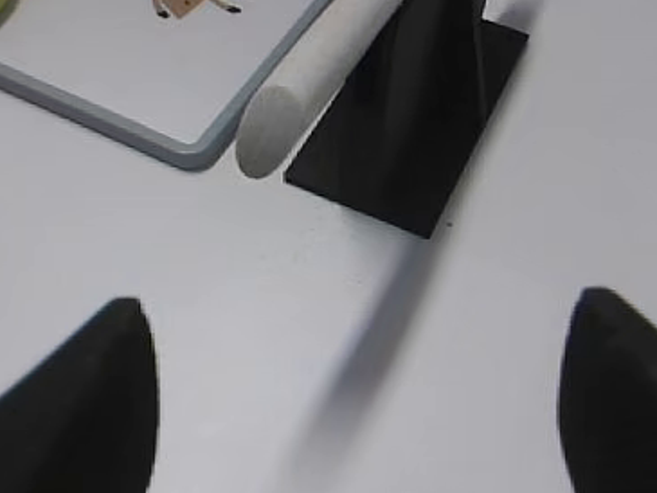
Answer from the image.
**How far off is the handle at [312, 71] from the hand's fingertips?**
I estimate 0.168 meters.

